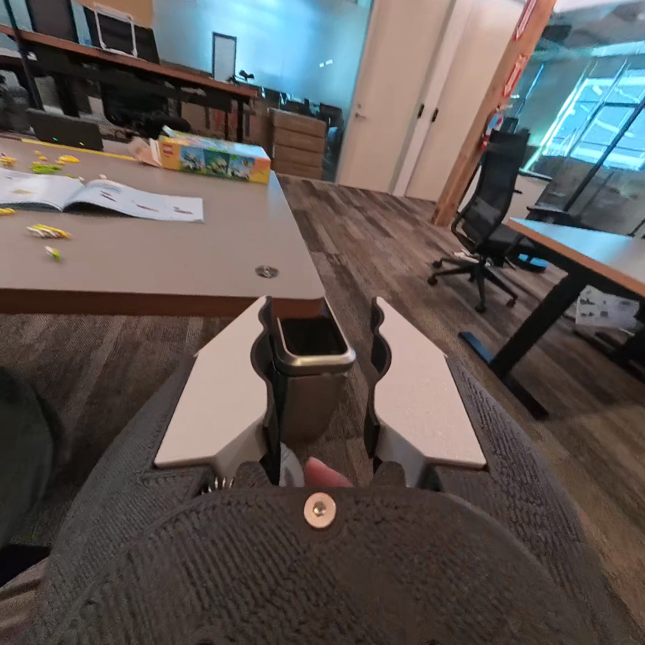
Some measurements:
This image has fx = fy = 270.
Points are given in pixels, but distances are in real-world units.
dist the point at (132, 76) to the point at (414, 91)?
Answer: Roughly 360 cm.
Tell me the distance from the viewpoint to the point at (132, 76).
Answer: Roughly 152 cm.
I'd like to know the distance between the point at (188, 191) and the point at (604, 33).
Answer: Roughly 585 cm.
The point at (369, 167) from the point at (397, 149), distance?
Answer: Roughly 49 cm.
What depth would a depth sensor at the camera report for the point at (397, 149)?
Answer: Roughly 408 cm.
Which one is more distant from the lens: the point at (540, 426) or the point at (188, 191)?
Answer: The point at (540, 426).
what depth is the point at (369, 167) at
Answer: Roughly 415 cm.
